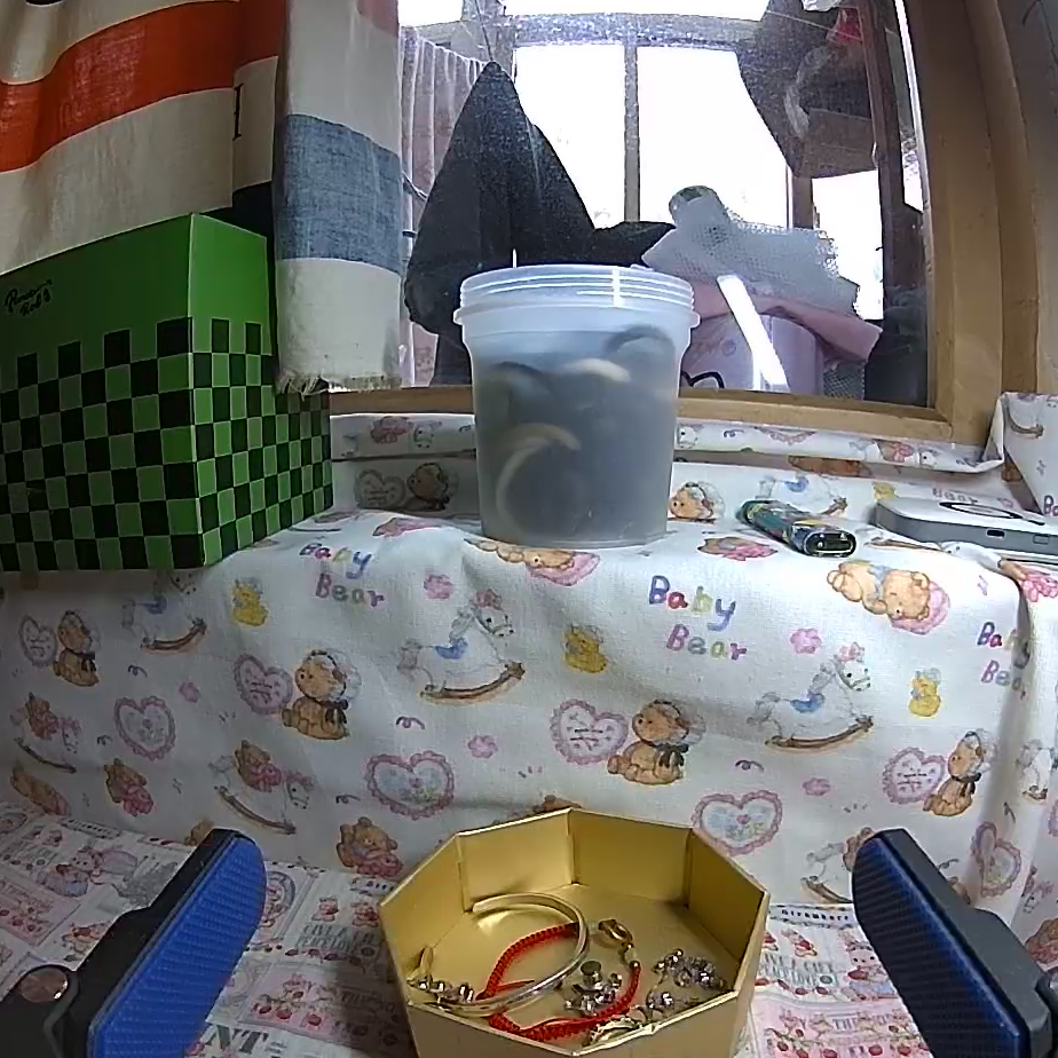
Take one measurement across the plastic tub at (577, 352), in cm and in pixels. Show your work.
Actual size ≈ 7.8 cm
Edge pixels: (474, 407), (676, 407)
Size in pixels = 676 − 474 = 202 px
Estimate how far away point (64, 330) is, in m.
0.207
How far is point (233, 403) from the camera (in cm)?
24.4
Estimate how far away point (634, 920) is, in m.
0.260
